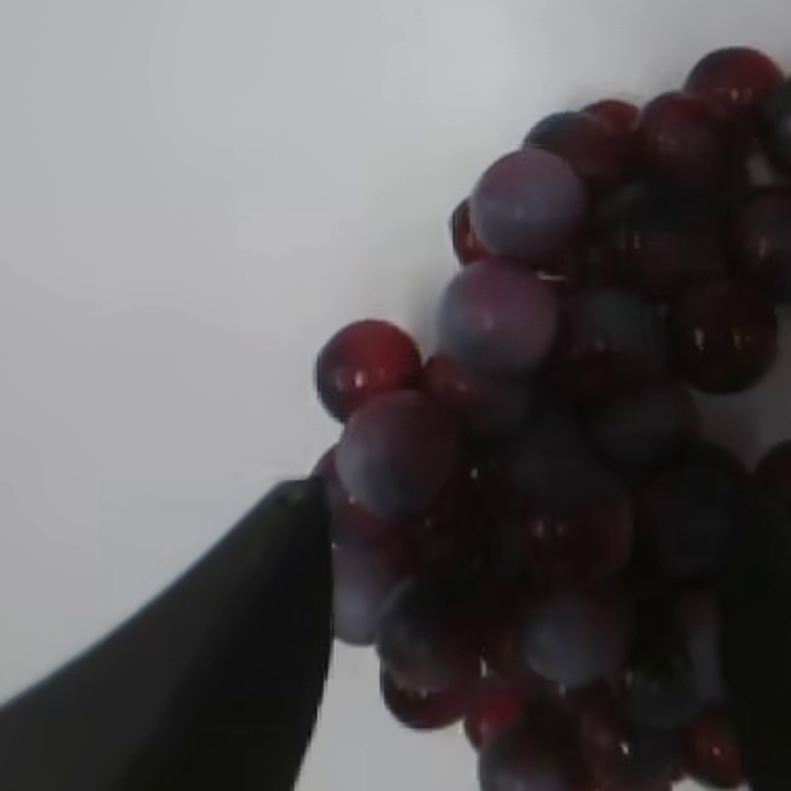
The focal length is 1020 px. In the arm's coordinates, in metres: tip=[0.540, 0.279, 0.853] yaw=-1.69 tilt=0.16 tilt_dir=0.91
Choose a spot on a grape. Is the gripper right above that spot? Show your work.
Grape: at (625, 441)
Where the gripper would land: (554, 429)
Offset right in the image ≈ 0.011 m
Offset up in the image ≈ 0.000 m
Image right, in the arm's axes = (cos(yaw), sin(yaw)) = (cos(-1.69), sin(-1.69)) = (-0.119, -0.993)
Image up, in the arm's axes = (-sin(yaw), cos(yaw)) = (0.993, -0.119)
Move = offset right * image right + offset up * image up = 0.011 * (-0.119, -0.993) + 0.000 * (0.993, -0.119) = (-0.001, -0.011) m
Target = tip + move = (0.540, 0.279) + (-0.001, -0.011) = (0.539, 0.268) m
Distance to move = sqrt((-0.001)^2 + (-0.011)^2) = 0.011 m
Lined up (within 0.02 m)? 0.011 < 0.02, so yes
